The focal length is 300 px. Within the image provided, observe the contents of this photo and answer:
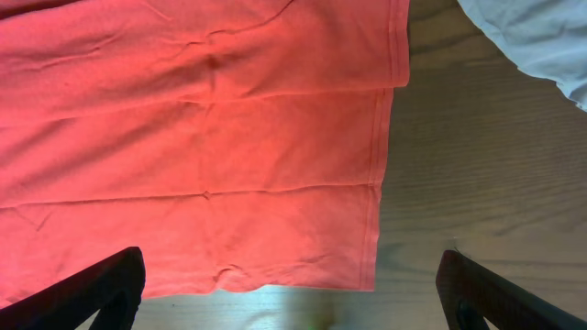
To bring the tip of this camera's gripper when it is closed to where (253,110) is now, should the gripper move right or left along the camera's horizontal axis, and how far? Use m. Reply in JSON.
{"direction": "left", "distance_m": 0.031}

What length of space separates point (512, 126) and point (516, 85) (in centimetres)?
3.6

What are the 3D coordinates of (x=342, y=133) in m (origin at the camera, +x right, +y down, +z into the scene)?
(0.045, -0.026, 0.259)

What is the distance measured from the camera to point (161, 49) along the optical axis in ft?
0.739

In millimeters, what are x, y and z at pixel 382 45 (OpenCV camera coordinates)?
(71, -91, 229)

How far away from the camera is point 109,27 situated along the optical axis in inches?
8.57

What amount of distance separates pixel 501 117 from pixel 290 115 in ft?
0.605

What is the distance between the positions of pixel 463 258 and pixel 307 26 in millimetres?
192

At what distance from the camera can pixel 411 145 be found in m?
0.266

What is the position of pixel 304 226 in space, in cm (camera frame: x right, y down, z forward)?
(1.3, 6.4, 30.1)

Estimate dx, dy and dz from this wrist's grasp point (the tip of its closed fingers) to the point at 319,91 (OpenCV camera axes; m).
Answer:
(0.024, -0.094, 0.148)

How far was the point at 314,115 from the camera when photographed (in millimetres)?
251

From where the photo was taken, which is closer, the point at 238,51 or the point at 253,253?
the point at 238,51

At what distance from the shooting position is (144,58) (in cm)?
22.7

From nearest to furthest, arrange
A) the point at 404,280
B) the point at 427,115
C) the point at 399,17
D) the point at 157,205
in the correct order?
the point at 399,17 → the point at 427,115 → the point at 157,205 → the point at 404,280

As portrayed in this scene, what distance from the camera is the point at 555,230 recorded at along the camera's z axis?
31.3 centimetres

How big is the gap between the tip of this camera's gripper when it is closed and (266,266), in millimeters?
241

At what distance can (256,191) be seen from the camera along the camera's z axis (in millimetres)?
281

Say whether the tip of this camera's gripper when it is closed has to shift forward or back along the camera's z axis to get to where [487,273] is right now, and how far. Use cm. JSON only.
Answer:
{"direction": "back", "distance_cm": 1.9}

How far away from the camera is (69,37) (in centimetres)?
21.9

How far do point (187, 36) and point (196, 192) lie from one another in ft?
0.443

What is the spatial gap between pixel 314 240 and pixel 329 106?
141 mm

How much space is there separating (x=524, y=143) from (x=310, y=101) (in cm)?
20.0

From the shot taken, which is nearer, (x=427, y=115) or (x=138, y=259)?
(x=138, y=259)

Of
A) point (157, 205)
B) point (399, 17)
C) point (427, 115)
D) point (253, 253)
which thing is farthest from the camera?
point (253, 253)

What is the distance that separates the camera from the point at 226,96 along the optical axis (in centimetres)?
24.2

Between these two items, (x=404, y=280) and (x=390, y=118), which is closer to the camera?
(x=390, y=118)
